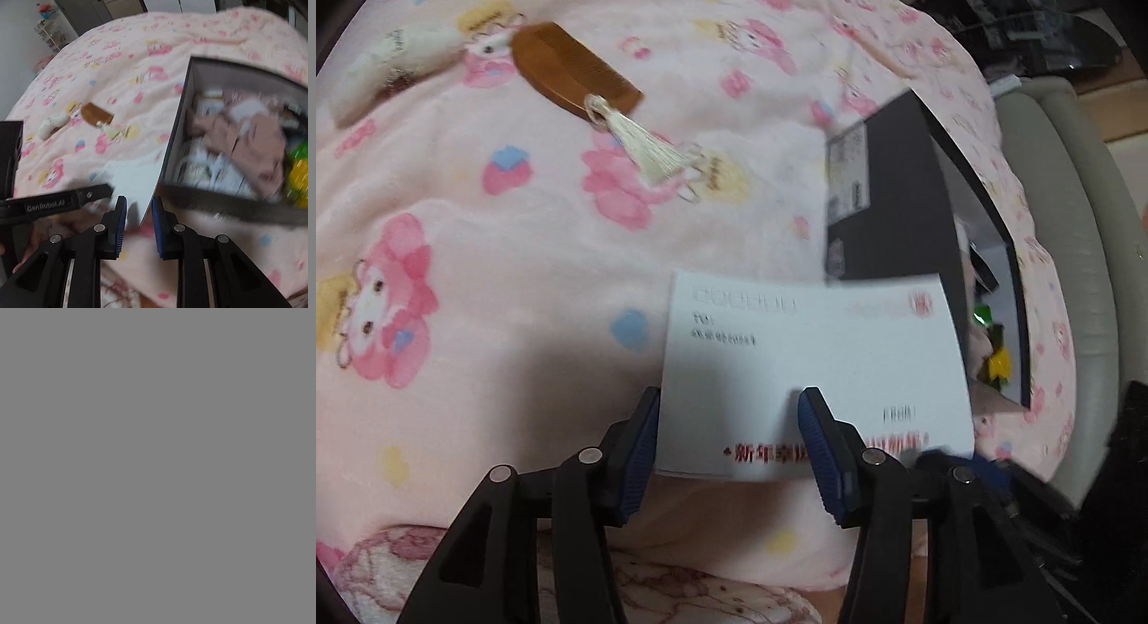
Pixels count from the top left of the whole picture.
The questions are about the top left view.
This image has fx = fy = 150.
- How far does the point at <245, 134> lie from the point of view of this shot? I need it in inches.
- About 6.7 inches
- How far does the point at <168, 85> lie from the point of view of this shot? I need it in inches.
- About 12.0 inches
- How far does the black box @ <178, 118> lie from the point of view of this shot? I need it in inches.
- About 6.0 inches
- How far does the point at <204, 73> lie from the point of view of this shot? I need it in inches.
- About 9.4 inches
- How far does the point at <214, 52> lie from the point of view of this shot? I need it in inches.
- About 13.9 inches
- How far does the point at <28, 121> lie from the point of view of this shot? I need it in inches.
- About 15.6 inches
